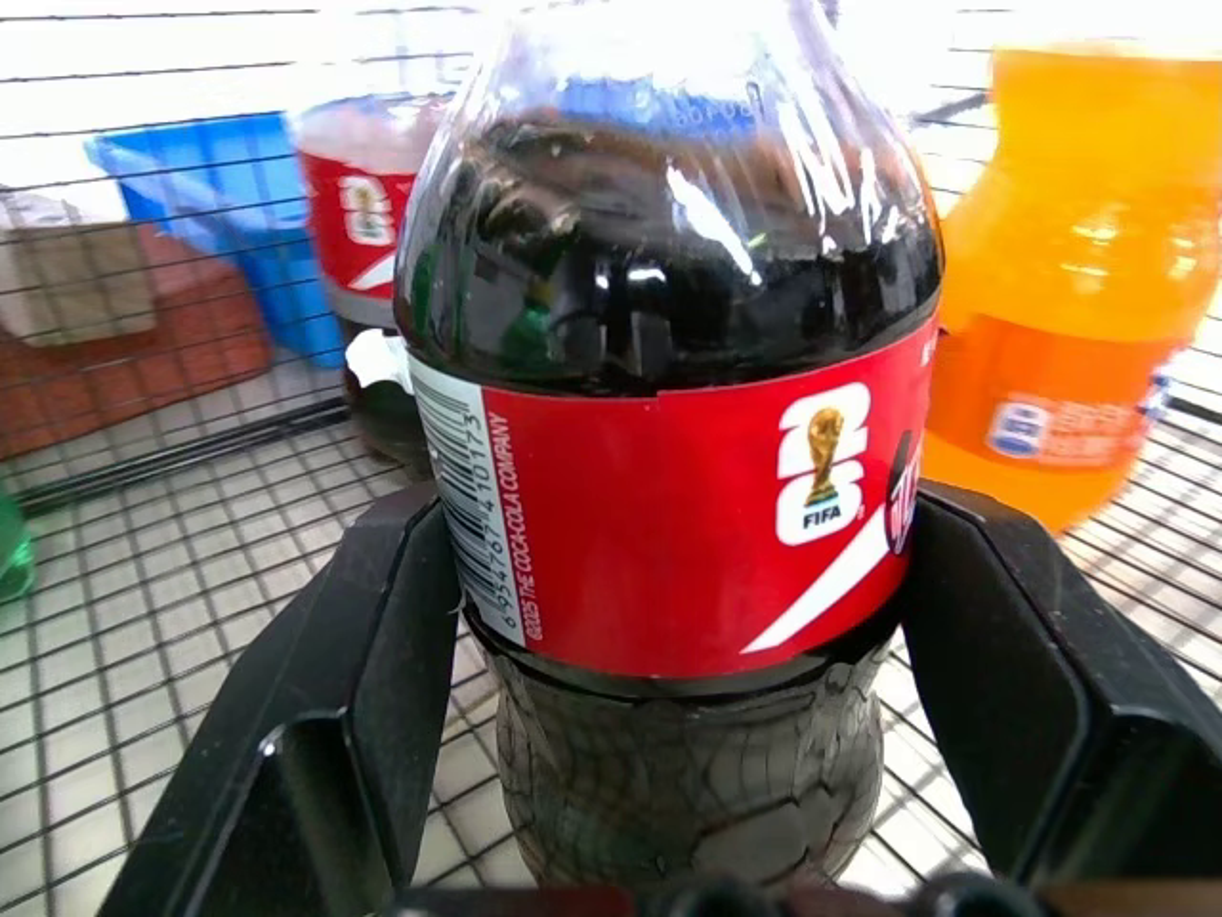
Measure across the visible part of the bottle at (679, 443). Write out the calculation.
True span ≈ 4.8 cm
Edge pixels: (430, 443), (919, 443)
Span in the image = 919 − 430 = 489 px
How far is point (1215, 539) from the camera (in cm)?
23.3
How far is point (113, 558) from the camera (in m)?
0.224
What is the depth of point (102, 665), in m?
0.191
